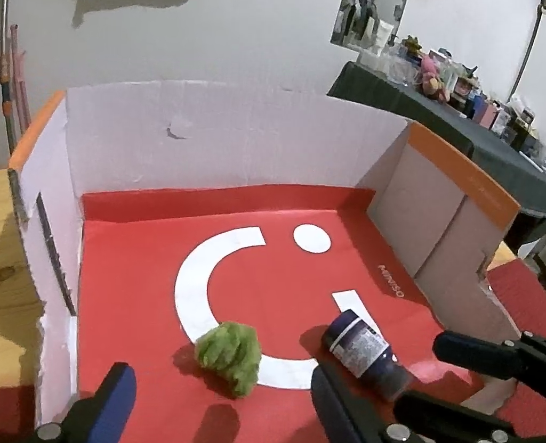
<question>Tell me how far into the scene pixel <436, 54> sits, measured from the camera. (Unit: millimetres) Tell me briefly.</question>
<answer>From where the picture was taken, pixel <436, 54> is about 1175 mm away.</answer>
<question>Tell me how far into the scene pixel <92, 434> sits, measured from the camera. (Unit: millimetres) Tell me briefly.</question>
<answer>From where the picture was taken, pixel <92, 434> is about 59 mm away.</answer>
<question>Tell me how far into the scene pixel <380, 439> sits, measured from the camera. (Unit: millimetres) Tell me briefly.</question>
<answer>From where the picture was taken, pixel <380, 439> is about 67 mm away.</answer>
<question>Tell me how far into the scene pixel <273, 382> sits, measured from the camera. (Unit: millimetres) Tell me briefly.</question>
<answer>From where the picture was taken, pixel <273, 382> is about 162 mm away.</answer>
